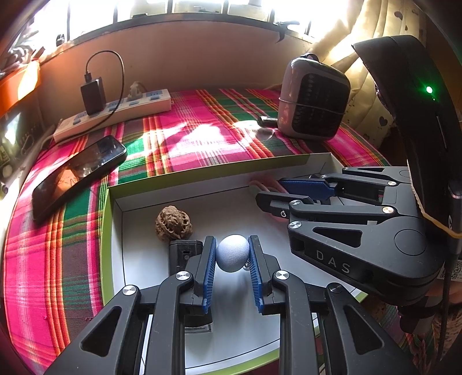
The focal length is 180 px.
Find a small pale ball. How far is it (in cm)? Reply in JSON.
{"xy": [233, 250], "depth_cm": 10.6}
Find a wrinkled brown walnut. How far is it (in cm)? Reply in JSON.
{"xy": [172, 221], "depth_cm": 11.8}
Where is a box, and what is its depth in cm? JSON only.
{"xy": [217, 198], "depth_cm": 16.8}
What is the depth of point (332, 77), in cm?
18.2
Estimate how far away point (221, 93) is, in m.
0.38
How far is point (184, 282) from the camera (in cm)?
7.3
